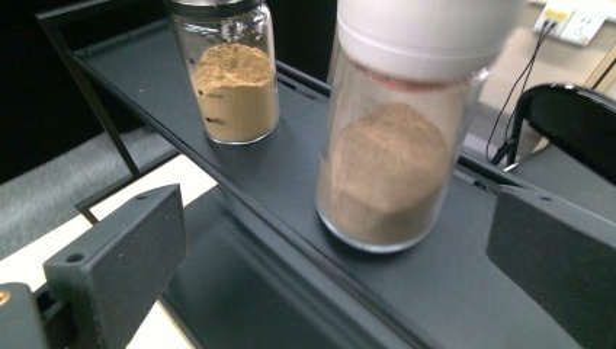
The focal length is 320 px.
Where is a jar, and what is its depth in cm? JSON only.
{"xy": [223, 32], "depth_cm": 21.4}
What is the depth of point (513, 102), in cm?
169.3
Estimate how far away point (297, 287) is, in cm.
48.0
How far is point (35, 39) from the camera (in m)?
1.010
